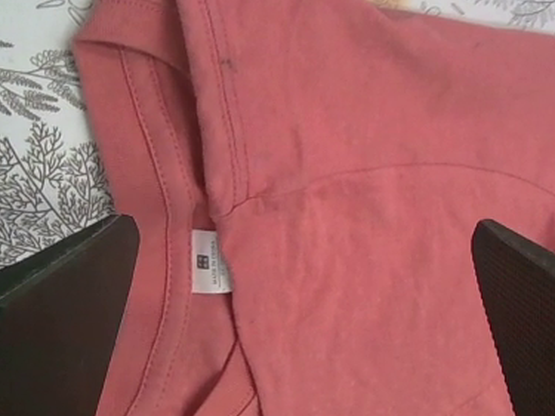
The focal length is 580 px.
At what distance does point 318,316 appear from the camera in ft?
0.86

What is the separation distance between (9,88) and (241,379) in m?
0.15

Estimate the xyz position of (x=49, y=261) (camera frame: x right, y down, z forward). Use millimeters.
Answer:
(-43, 10, 113)

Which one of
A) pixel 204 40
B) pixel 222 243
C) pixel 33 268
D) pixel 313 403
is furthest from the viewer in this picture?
pixel 313 403

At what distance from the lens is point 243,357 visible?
0.25 metres

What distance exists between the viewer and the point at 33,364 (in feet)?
0.33

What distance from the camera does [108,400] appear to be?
0.760 feet

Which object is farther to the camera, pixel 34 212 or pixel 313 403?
pixel 313 403

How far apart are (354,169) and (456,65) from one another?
0.07 metres

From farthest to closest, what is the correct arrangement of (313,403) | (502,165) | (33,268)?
1. (502,165)
2. (313,403)
3. (33,268)

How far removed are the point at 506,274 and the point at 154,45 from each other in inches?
5.68

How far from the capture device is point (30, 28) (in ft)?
0.65

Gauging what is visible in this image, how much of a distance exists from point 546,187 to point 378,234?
10.9 cm

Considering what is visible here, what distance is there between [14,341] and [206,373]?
159 millimetres

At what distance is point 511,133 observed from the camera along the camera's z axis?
11.41 inches

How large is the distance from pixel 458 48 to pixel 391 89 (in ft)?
0.13

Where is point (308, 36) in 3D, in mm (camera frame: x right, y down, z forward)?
(12, -68, 227)

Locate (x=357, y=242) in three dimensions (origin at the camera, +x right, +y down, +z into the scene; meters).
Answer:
(0.036, 0.015, 0.263)

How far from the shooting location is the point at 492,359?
1.036ft

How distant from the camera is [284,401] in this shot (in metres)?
0.26

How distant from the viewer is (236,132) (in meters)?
0.22

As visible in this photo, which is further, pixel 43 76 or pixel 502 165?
pixel 502 165

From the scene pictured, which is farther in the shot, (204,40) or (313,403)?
(313,403)
